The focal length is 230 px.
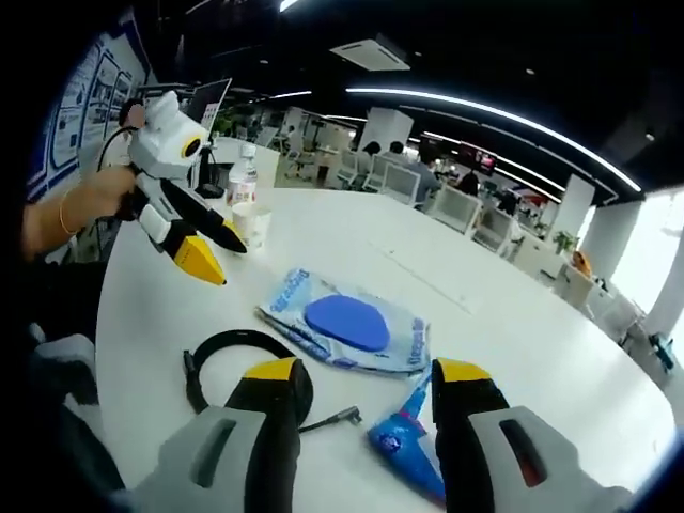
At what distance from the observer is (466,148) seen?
10.332ft

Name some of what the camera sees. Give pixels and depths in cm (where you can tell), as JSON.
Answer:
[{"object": "cable coil", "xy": [230, 368]}, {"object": "tissue pack", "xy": [412, 450], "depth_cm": 12.7}]

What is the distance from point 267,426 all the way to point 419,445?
139 millimetres

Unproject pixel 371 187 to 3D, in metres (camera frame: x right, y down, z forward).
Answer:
(0.168, -1.033, 3.025)

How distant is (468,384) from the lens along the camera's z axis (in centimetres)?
7.1

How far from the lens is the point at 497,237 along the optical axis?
2.406 meters

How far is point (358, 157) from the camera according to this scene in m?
3.282

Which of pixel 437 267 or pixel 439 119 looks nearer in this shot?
pixel 437 267

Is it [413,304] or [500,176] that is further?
[500,176]

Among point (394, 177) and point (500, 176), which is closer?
point (394, 177)

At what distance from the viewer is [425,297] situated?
0.412 m

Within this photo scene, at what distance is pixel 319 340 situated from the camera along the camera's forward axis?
247 mm

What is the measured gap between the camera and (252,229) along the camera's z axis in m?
0.323

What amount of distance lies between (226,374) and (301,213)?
0.505m

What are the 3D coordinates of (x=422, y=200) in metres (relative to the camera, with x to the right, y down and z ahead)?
(0.813, -0.786, 2.744)

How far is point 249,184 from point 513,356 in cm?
57.7

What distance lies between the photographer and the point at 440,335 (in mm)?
325

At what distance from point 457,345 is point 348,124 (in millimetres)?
5537
